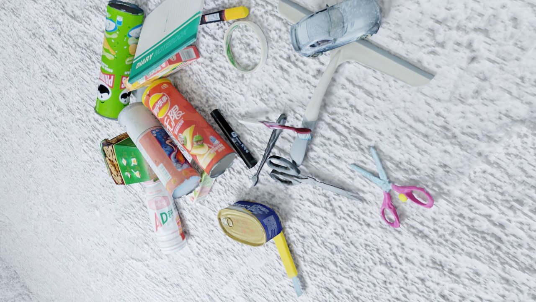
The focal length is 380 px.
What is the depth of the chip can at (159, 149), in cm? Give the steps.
Edges: (127, 106), (190, 192)
Real size parallel to the image plane ~ 21.9 cm
Size in the image = sqrt((190 - 127)**2 + (192 - 106)**2) = 107 px
Distance = focal length * real size / size in the image = 380 * 21.9 / 107 = 77.8 cm
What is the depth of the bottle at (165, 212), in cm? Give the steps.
Edges: (152, 180), (174, 252)
Real size parallel to the image plane ~ 18.4 cm
Size in the image = sqrt((174 - 152)**2 + (252 - 180)**2) = 75 px
Distance = focal length * real size / size in the image = 380 * 18.4 / 75 = 93.2 cm
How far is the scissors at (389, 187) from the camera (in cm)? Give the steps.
Edges: (373, 146), (426, 208)
Real size parallel to the image plane ~ 12.1 cm
Size in the image = sqrt((426 - 373)**2 + (208 - 146)**2) = 82 px
Distance = focal length * real size / size in the image = 380 * 12.1 / 82 = 56.1 cm
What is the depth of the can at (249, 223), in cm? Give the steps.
Edges: (219, 223), (281, 223)
Real size parallel to the image plane ~ 12.2 cm
Size in the image = 281 - 219 = 62 px
Distance = focal length * real size / size in the image = 380 * 12.2 / 62 = 74.8 cm
